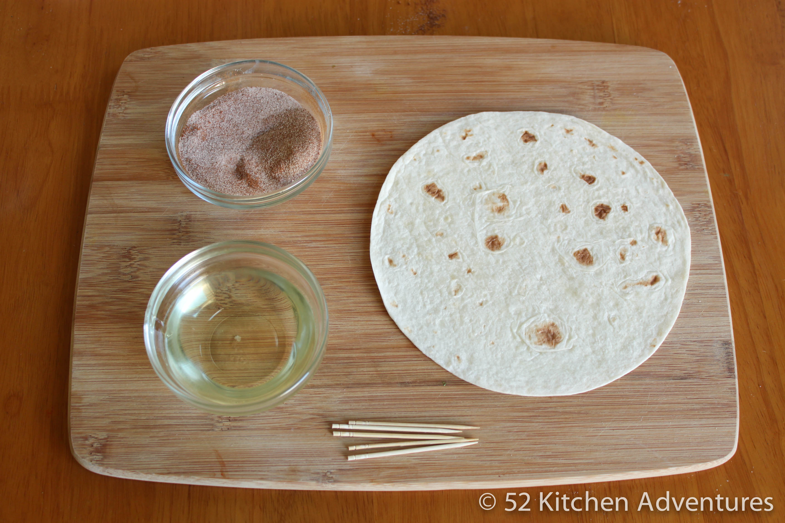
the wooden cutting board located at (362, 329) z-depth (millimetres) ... 329
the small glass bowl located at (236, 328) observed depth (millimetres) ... 330
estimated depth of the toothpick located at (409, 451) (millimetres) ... 311
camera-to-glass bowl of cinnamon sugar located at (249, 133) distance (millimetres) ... 342
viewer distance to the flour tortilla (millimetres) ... 333
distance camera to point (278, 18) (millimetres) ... 415
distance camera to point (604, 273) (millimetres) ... 332
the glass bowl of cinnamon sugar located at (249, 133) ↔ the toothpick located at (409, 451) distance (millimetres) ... 186
